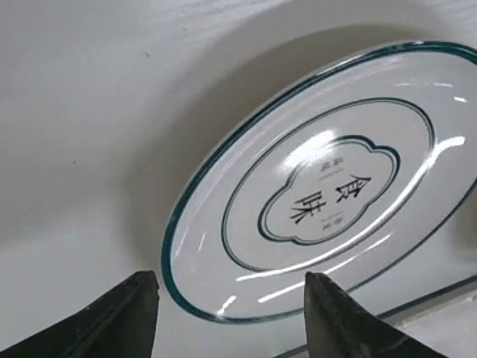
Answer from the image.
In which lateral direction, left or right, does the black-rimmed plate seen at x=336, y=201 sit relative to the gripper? Right, that's it.
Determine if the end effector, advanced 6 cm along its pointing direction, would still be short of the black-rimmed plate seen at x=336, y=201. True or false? True.
